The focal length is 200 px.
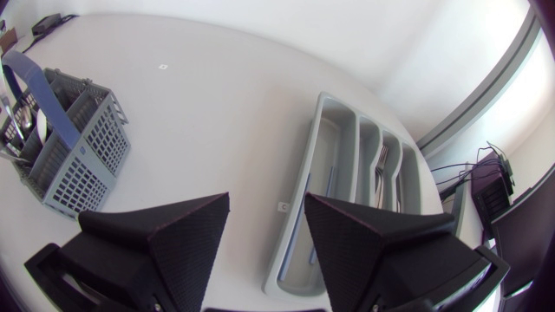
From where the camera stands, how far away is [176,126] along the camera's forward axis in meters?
0.302

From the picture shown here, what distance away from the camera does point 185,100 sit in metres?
0.334

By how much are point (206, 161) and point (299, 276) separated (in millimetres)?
216

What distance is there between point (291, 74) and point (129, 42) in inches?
18.23

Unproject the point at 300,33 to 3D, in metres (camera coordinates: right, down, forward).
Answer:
(0.095, -0.348, 0.533)

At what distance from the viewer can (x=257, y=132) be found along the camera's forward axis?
34.5 centimetres

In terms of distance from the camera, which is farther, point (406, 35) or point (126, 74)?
point (406, 35)

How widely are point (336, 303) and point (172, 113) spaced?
0.343 m

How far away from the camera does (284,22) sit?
0.513m

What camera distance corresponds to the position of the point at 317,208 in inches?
3.91

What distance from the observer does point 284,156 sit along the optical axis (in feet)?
1.096

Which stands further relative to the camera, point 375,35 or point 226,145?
point 375,35

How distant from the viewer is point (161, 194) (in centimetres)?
23.8

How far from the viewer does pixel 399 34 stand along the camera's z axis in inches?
17.56

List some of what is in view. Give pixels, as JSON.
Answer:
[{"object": "basket", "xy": [75, 152]}]

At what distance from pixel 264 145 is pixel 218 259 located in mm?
196

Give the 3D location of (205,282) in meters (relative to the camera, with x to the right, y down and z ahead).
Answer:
(-0.031, 0.067, 0.077)

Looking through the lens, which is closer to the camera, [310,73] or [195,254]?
[195,254]
